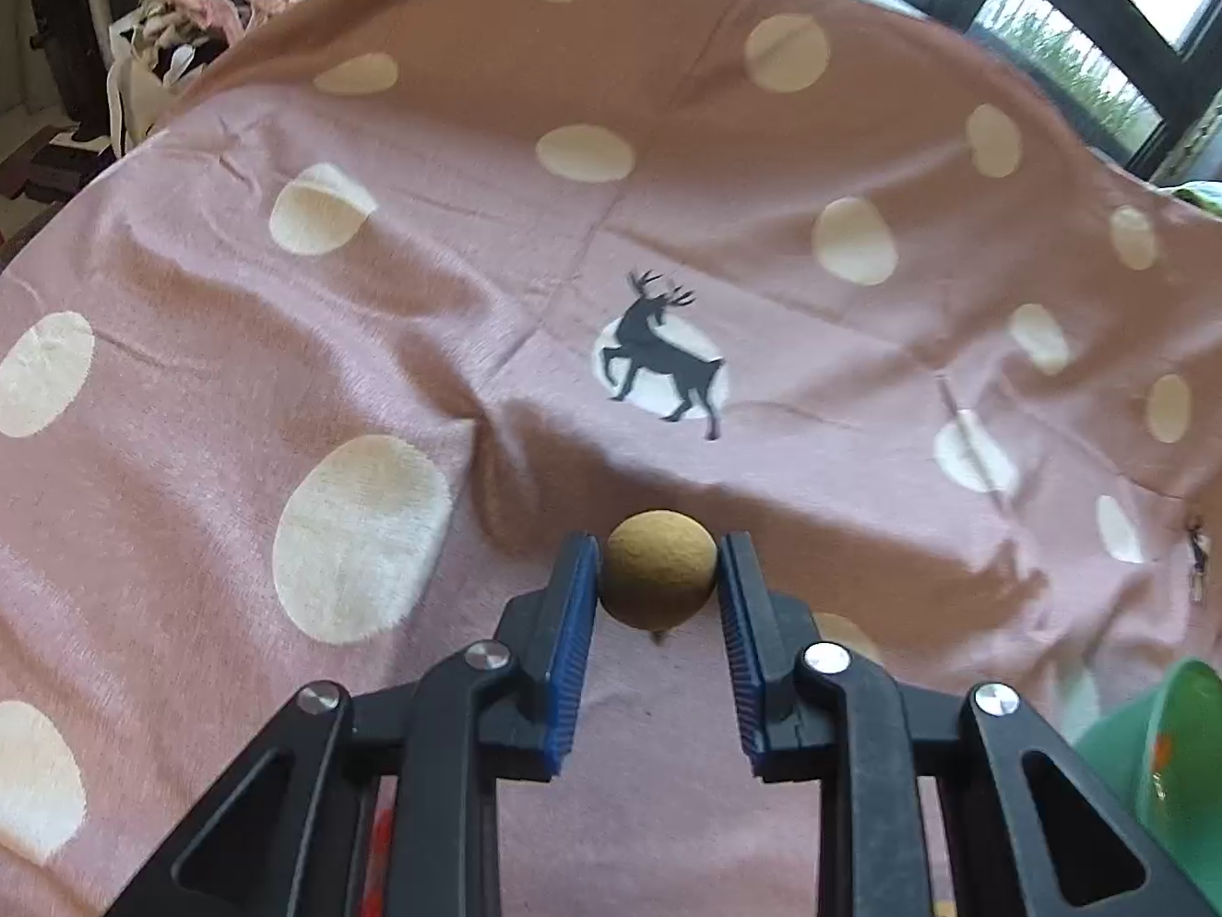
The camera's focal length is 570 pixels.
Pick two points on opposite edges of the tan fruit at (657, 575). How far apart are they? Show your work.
Physical size: about 2.7 cm
Edges: (650, 633), (666, 510)
Size in the image = sqrt((666 - 650)^2 + (633 - 510)^2) = 124 px
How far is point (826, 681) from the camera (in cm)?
7.0
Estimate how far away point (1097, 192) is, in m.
0.415
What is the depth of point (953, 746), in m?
0.060
